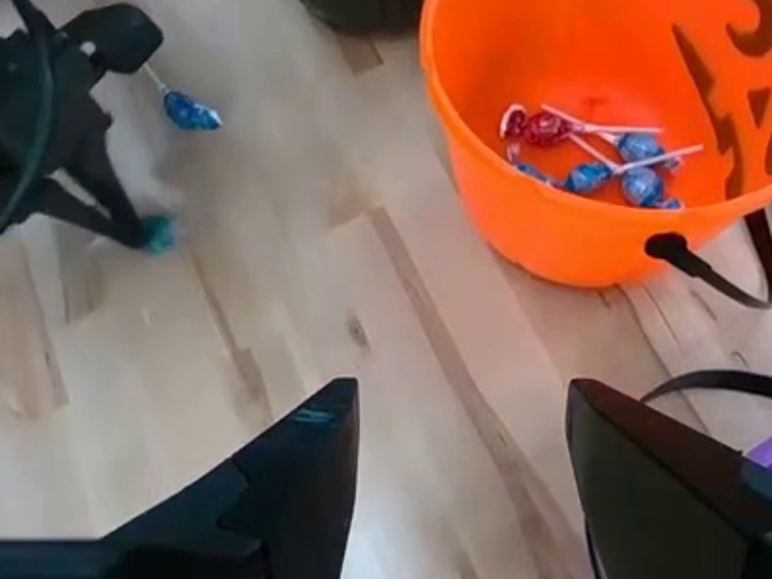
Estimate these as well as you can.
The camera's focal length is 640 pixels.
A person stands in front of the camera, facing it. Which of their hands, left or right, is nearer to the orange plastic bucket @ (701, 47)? left
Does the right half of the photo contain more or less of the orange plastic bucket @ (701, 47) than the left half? more
